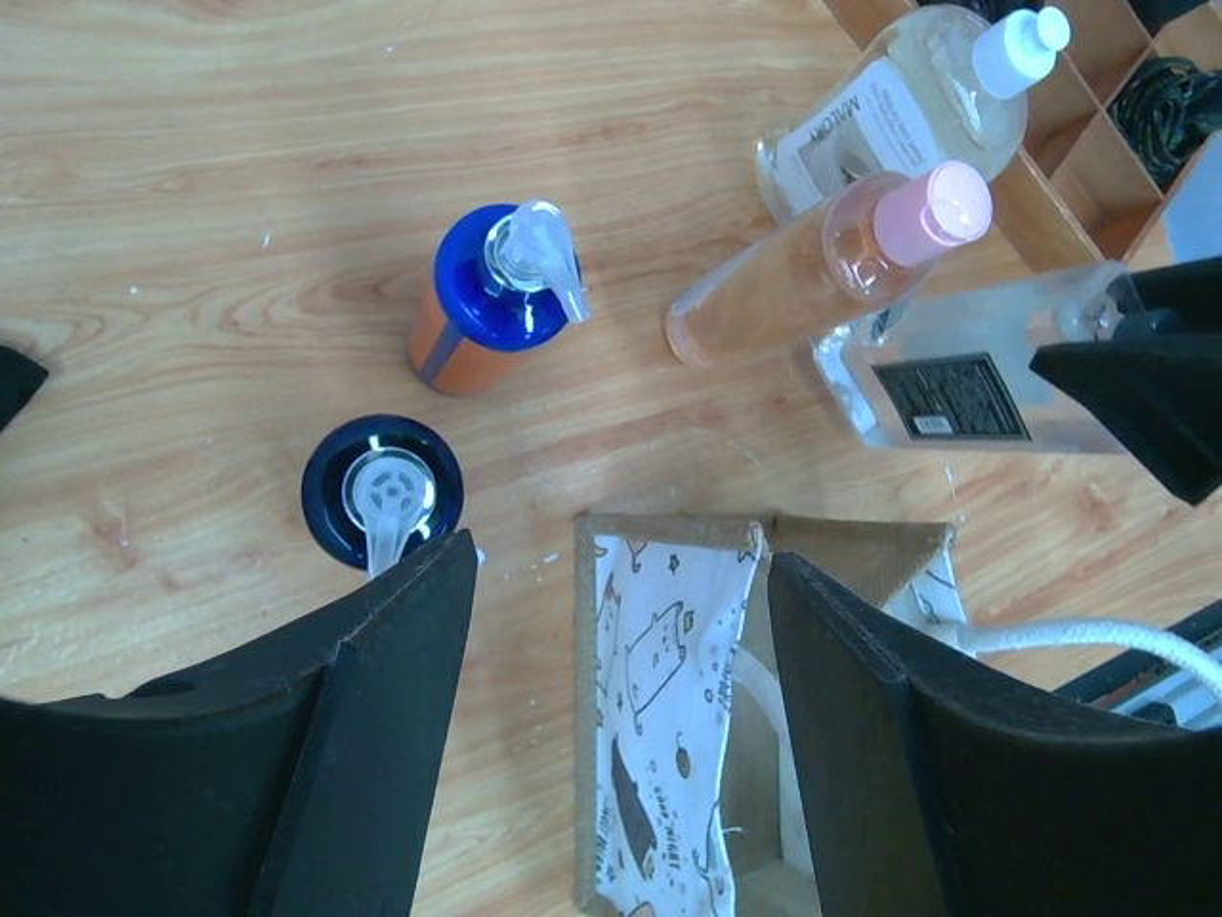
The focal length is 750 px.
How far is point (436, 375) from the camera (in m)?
0.363
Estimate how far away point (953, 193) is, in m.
0.268
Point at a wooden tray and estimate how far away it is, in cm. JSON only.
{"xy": [1075, 157], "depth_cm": 56.1}
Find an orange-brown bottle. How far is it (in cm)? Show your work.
Location: (863, 249)
Opposite edges: (800, 218), (859, 316)
Apparent size = √((859 − 800)² + (316 − 218)²) = 114 px
Real size ≈ 4.9 cm
Depth = focal length × real size ÷ apparent size = 750 × 4.9 ÷ 114 = 32.2 cm
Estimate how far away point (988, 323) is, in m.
0.331
